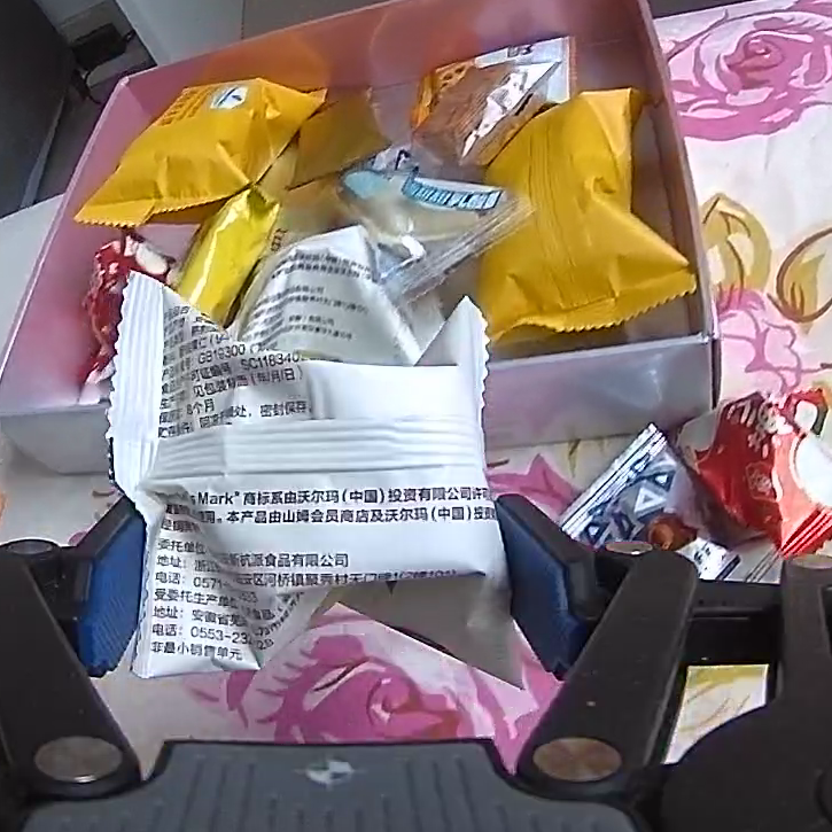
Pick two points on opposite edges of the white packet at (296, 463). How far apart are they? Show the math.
True size ≈ 5.6 cm
Opposite edges: (114, 478), (482, 448)
Apparent size = √((482 - 114)² + (478 - 448)²) = 369 px
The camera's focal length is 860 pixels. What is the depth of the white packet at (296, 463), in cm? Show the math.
Depth = focal length × true size / apparent size = 860 × 5.6 / 369 = 13.1 cm
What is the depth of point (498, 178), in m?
0.265
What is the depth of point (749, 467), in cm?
19.2
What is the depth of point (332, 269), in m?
0.257
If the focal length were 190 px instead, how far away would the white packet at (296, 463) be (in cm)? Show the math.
Depth = focal length × true size / apparent size = 190 × 5.6 / 369 = 2.9 cm
